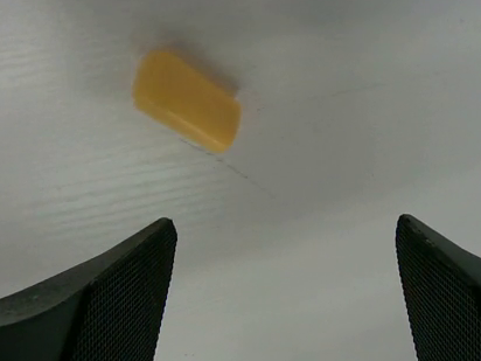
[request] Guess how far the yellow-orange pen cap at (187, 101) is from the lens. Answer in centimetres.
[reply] ~15.7 cm
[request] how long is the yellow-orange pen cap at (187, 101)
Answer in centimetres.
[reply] ~4.1 cm
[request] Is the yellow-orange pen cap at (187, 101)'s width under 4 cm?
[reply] yep
